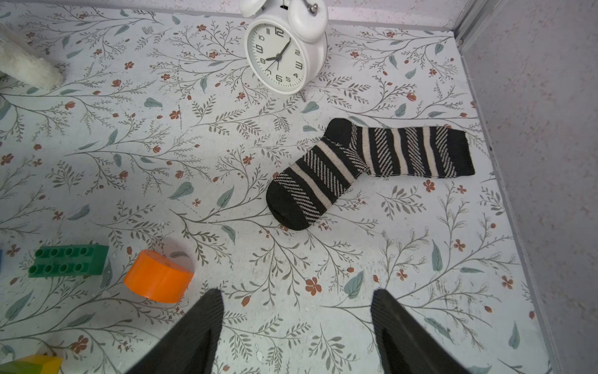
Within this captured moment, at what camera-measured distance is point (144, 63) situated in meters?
0.373

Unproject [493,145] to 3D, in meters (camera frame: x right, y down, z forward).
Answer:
(0.353, -0.063, 0.374)

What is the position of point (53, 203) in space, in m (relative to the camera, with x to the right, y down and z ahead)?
(-0.326, 0.025, 0.280)

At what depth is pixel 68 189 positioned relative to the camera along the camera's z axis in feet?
0.941

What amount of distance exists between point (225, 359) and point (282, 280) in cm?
9.4

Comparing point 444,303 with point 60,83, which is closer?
point 444,303

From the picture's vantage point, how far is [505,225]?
0.281 meters

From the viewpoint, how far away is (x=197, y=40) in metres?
0.396

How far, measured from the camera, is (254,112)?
34.0cm

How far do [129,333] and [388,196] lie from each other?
13.72 inches

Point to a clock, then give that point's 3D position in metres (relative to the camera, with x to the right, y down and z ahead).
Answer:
(281,55), at (-0.021, -0.167, 0.293)

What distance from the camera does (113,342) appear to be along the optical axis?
0.227 meters

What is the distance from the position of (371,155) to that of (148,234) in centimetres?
31.9

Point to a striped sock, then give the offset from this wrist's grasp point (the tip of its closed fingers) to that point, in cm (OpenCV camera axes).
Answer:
(372, 165), offset (10.9, -7.5, 20.8)

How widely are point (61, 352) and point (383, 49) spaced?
606 millimetres

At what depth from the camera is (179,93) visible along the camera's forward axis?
350 mm

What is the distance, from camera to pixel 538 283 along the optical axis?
0.967ft

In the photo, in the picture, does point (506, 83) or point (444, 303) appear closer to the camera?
point (444, 303)

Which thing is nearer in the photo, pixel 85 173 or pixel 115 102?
pixel 85 173
